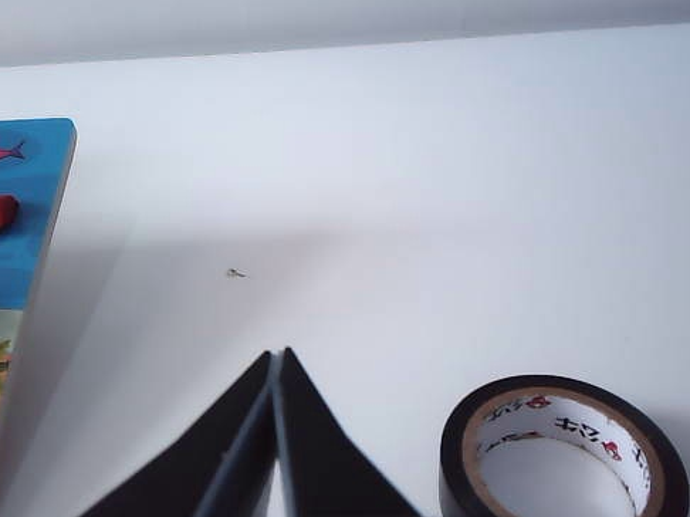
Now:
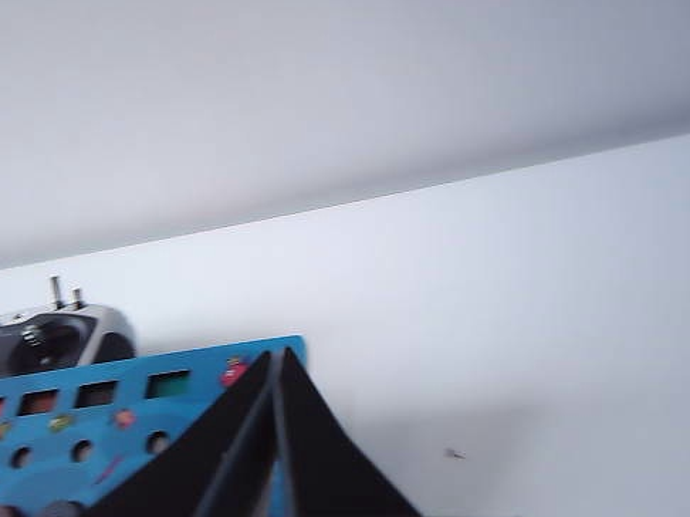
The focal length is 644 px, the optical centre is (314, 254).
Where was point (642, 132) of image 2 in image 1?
[477, 30]
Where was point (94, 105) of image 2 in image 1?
out of view
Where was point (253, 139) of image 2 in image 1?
out of view
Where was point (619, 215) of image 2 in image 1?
[446, 87]
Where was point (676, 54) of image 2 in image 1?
out of view
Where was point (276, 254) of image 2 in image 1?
[74, 92]
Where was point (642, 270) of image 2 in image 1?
[460, 131]
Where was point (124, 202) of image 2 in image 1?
out of view
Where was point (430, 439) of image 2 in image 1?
[218, 262]
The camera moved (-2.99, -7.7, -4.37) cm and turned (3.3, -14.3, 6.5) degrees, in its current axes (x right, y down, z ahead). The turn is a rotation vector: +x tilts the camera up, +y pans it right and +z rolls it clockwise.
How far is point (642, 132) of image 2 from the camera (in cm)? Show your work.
Match in image 1: (477, 30)
Lens distortion: small
Corrected for the turn = (477, 30) rotated by (-3.3, 14.3, -6.5) degrees = (630, 24)
Disparity in y = 24 - 132 = -108 px
Pixels from centre = 24 - 254 = -230 px
Depth = (focal length × move down - pixels from centre × move ahead) / disparity = (644 × (-7.7) - (-230) × (-4.37)) / (-108) = (-4958.8 - 1005.1) / (-108) = -5963.9 / (-108) = 55.2 cm
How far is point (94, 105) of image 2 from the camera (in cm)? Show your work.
Match in image 1: out of view, so can't triangulate
Depth by eye ≈ 56.6 cm
